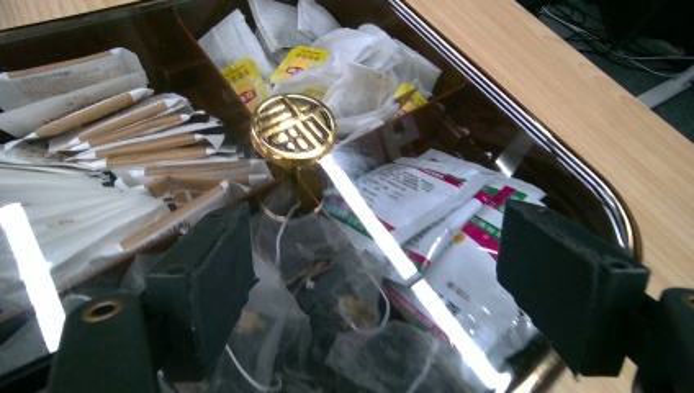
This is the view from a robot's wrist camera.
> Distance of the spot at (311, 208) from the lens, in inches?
~6.0 inches
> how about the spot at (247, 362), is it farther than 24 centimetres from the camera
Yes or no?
No
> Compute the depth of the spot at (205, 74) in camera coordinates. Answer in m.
~0.201 metres
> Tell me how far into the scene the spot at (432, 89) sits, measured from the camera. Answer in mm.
~230 millimetres
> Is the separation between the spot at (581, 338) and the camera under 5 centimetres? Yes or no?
No
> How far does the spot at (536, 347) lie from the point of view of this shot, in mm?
~146 millimetres
